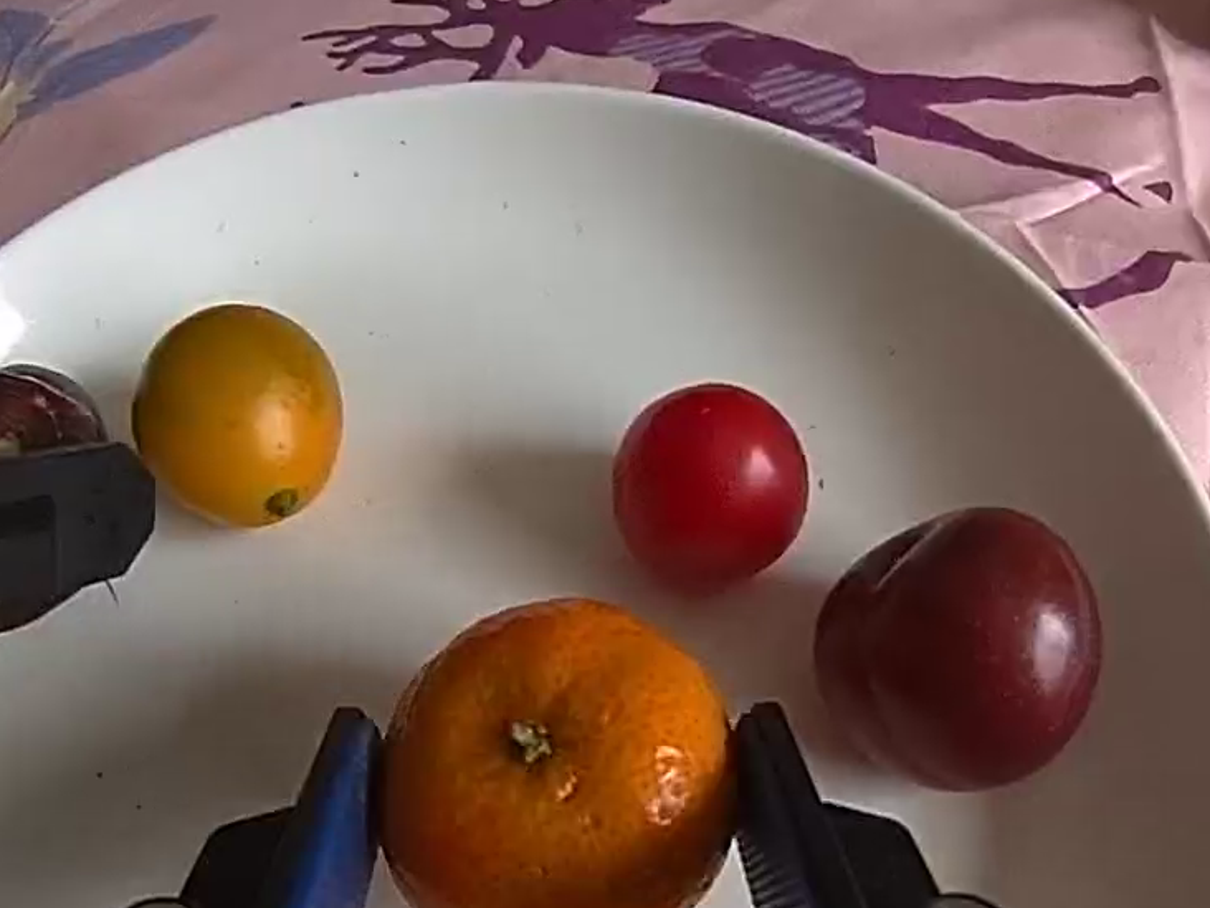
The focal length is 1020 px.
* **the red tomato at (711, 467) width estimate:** 2.9 centimetres
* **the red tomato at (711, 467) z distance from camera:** 14.4 centimetres
